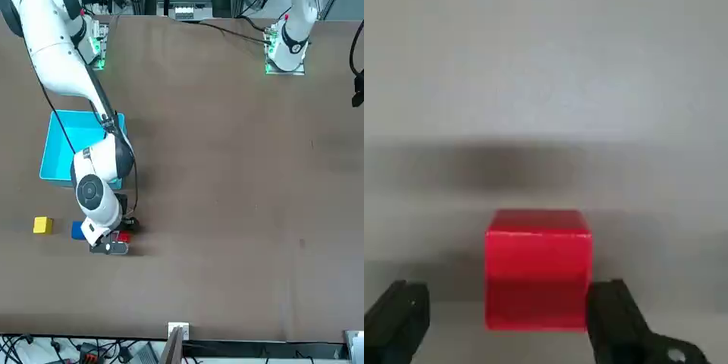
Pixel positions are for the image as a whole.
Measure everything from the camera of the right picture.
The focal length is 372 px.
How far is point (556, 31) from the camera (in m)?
0.206
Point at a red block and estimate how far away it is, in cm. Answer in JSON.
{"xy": [538, 269], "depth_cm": 16.9}
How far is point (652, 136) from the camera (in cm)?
21.2
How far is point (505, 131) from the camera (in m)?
0.211
